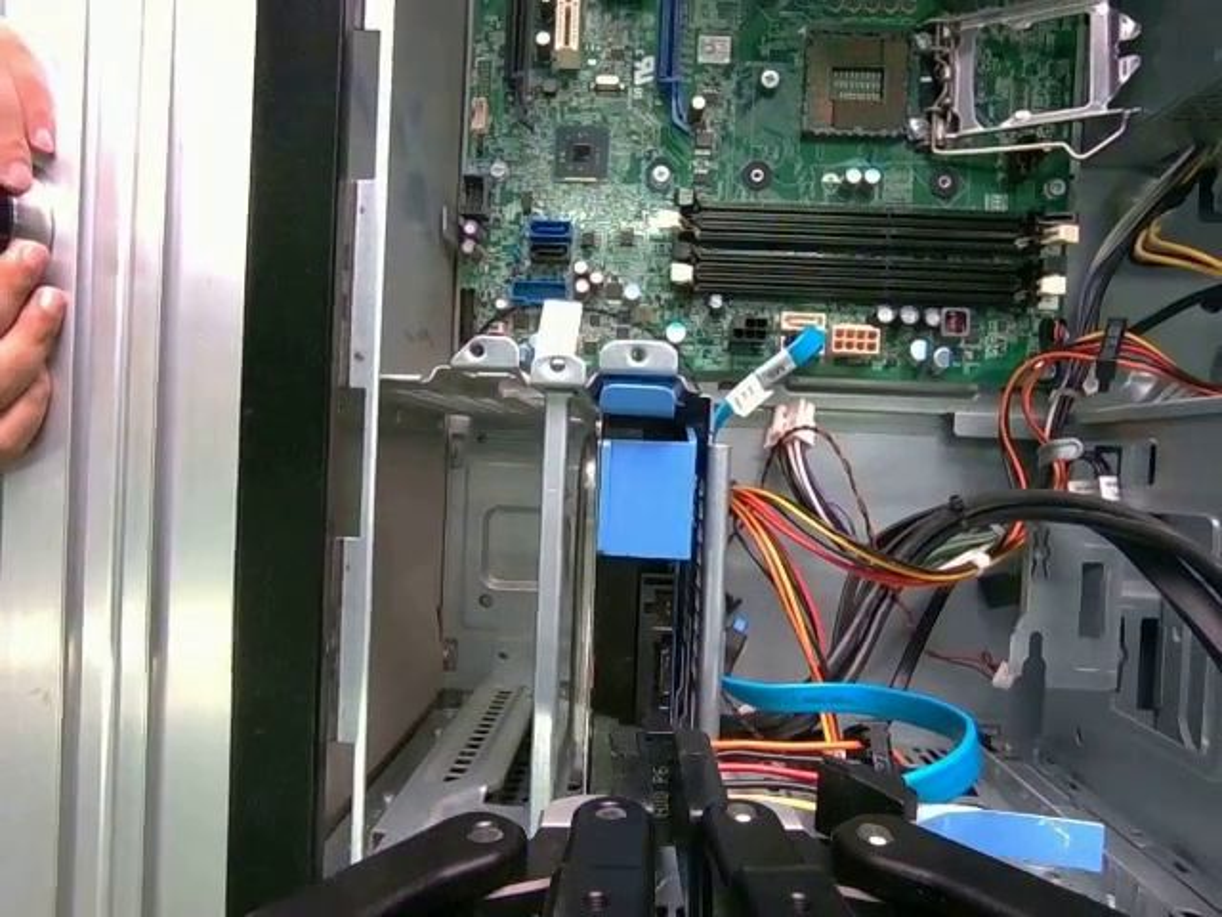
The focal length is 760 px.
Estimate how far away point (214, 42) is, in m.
0.330
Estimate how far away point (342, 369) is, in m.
0.159
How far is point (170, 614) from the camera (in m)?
0.337
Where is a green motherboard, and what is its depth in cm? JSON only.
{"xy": [592, 138], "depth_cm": 30.6}
